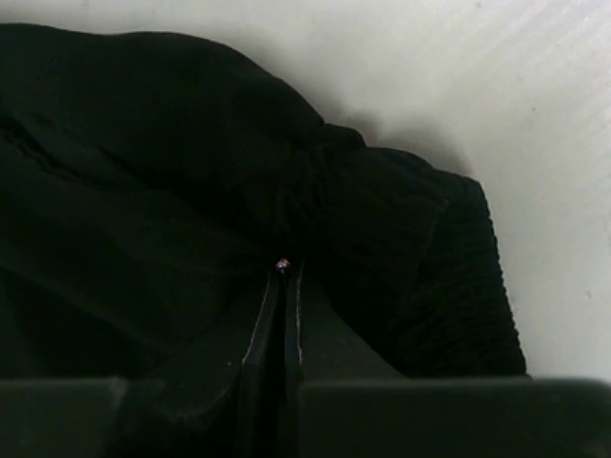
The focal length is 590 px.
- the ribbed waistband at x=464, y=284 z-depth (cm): 14.3
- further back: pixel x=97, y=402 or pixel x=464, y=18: pixel x=464, y=18
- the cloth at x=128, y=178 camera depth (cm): 15.9
